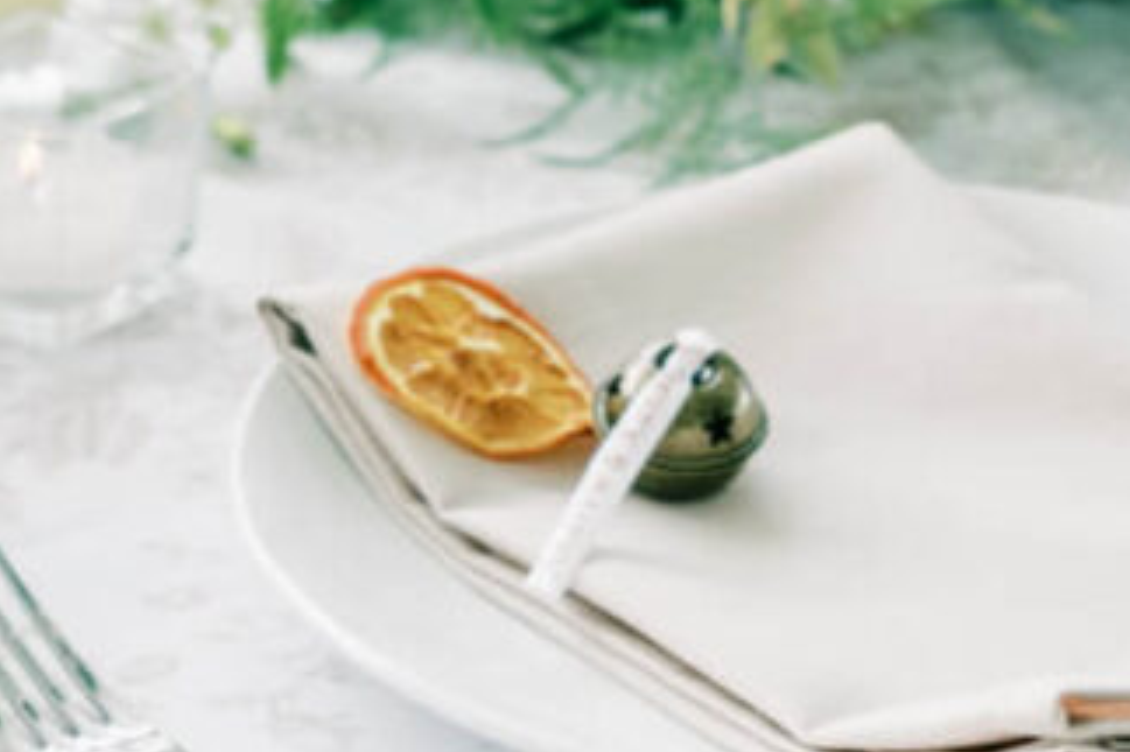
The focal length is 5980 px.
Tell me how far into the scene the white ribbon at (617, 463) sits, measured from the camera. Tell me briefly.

111.7 cm, roughly.

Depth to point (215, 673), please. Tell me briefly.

112.1 cm or so.

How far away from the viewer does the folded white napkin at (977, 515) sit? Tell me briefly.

115.1 cm from the camera.

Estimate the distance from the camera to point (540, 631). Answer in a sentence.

That's 110.8 cm.

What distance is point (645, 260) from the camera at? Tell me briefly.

About 121.6 cm from the camera.

